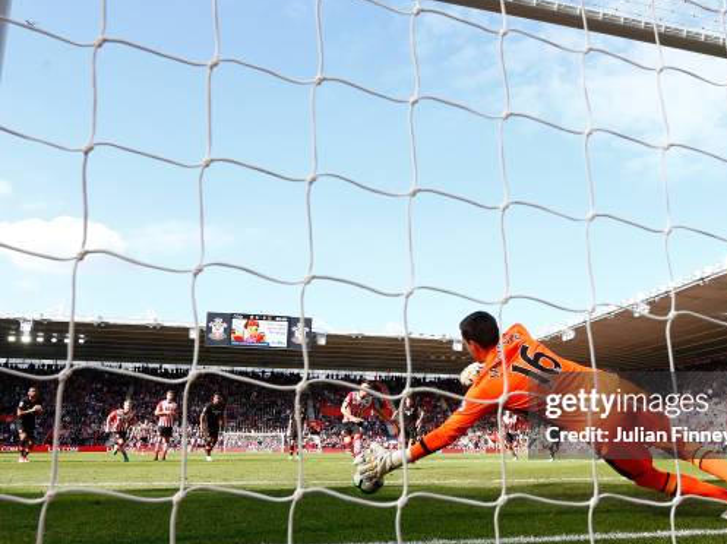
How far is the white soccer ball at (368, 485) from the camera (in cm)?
416.0
